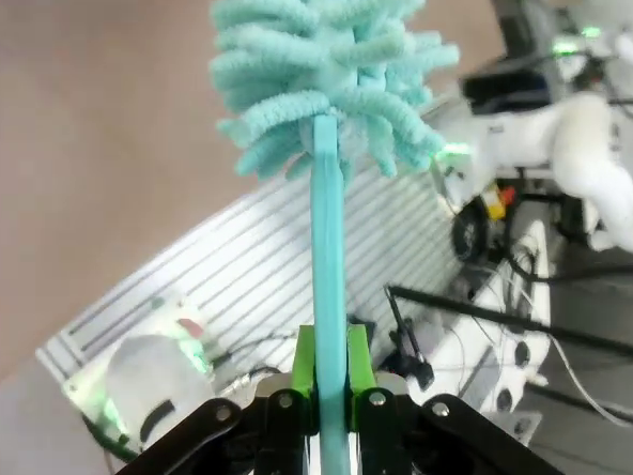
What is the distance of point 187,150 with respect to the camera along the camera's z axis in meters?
0.426

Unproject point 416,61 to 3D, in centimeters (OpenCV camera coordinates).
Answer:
(3.6, -6.4, 12.9)

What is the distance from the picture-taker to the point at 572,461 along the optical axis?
4.965ft

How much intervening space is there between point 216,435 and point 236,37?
0.119 metres

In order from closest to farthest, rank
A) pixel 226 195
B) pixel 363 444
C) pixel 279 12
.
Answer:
pixel 363 444
pixel 279 12
pixel 226 195

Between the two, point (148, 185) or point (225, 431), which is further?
point (148, 185)

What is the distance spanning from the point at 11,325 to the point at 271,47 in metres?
0.365

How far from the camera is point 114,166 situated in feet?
1.201

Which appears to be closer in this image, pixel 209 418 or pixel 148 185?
pixel 209 418

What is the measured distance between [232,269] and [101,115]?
0.308 m

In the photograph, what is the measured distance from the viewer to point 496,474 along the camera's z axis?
2.84 inches

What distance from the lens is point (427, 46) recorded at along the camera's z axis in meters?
0.131

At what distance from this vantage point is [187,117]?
0.422m

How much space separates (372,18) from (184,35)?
37.9 cm

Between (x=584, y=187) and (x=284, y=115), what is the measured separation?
0.690 meters

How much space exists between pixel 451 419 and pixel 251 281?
1.752ft

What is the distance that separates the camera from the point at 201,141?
0.438m

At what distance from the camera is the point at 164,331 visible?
1.712ft

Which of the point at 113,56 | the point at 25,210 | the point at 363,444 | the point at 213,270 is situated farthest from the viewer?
the point at 213,270

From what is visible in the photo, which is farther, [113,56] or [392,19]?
[113,56]

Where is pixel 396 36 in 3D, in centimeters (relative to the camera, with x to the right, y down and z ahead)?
(2.5, -6.4, 11.1)

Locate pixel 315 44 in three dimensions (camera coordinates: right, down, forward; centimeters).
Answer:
(0.0, -6.4, 11.7)

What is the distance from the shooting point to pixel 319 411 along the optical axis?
11.3 centimetres
